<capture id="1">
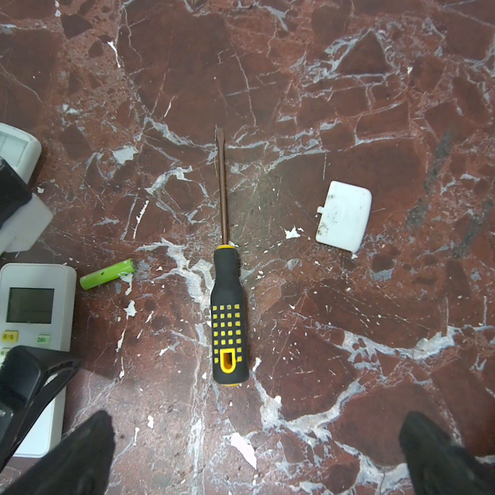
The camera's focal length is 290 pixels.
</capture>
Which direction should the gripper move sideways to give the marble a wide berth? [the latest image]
left

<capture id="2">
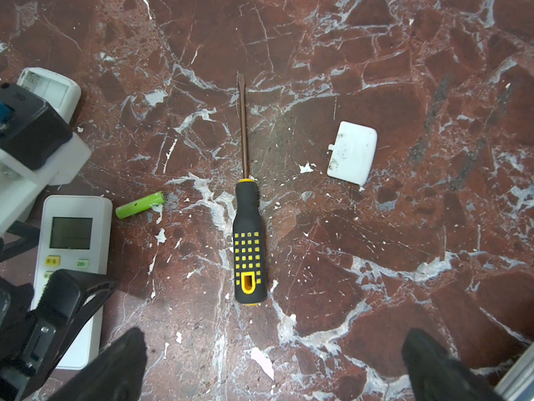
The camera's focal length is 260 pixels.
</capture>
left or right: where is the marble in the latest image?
right

